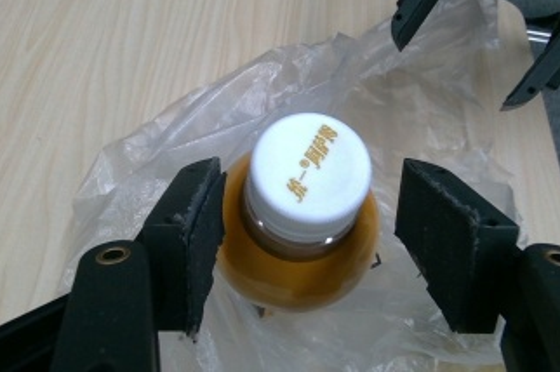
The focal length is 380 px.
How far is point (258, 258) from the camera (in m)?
0.091
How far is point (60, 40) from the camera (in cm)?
31.1
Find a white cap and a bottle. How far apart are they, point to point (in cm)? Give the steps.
White cap: pixel (306, 185), depth ≈ 7.2 cm
Bottle: pixel (298, 251), depth ≈ 8.4 cm
Offset across the image ≈ 1.5 cm
Depth offset = 8.4 - 7.2 = 1.2 cm
Distance = √(offset across the image² + depth offset²) = √(1.5² + 1.2²) = 1.9 cm
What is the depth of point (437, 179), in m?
0.085
